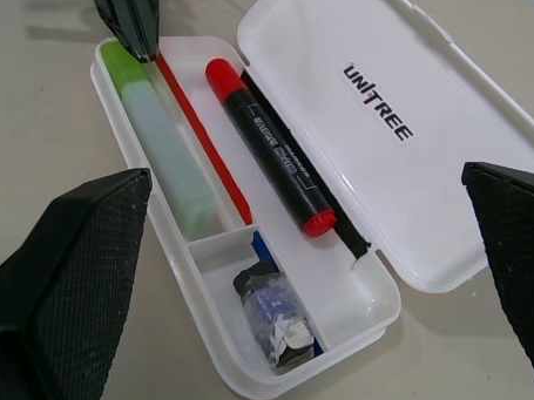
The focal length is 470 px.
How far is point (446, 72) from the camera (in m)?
0.216
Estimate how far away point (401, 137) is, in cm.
22.5
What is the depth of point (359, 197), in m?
0.233
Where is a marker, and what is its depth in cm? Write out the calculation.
Pixel: (310, 211)
Endpoints: (254, 155), (283, 137)
Apparent span = √((283 − 254)² + (155 − 137)²) = 34 px
Physical span ≈ 1.7 cm
Depth = focal length × physical span / apparent span = 470 × 1.7 / 34 = 23.5 cm
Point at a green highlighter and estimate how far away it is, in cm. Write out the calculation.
Pixel: (186, 188)
Endpoints: (142, 146), (176, 130)
Apparent span = √((176 − 142)² + (146 − 130)²) = 38 px
Physical span ≈ 1.8 cm
Depth = focal length × physical span / apparent span = 470 × 1.8 / 38 = 22.3 cm
